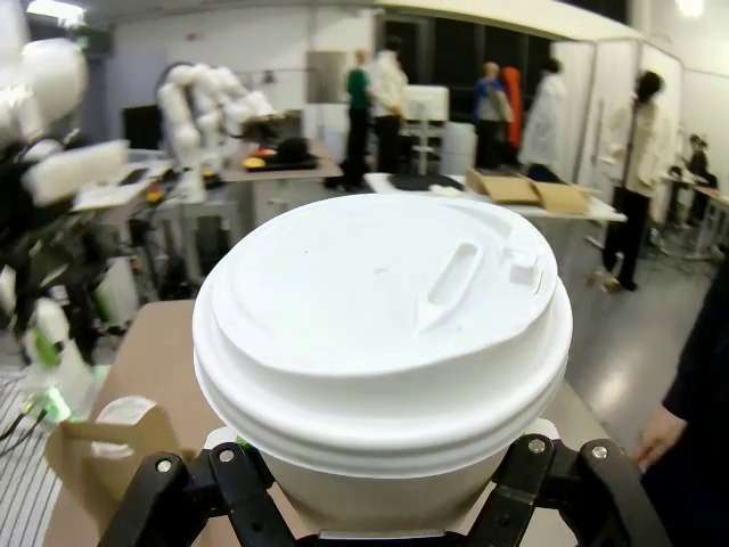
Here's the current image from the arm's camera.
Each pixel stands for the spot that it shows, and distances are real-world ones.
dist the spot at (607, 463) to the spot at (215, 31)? 633.1 cm
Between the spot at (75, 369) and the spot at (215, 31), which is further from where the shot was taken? The spot at (215, 31)
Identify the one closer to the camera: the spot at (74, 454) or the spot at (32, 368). The spot at (74, 454)
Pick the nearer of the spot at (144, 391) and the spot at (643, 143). The spot at (144, 391)
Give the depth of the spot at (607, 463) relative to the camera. 8.1 cm
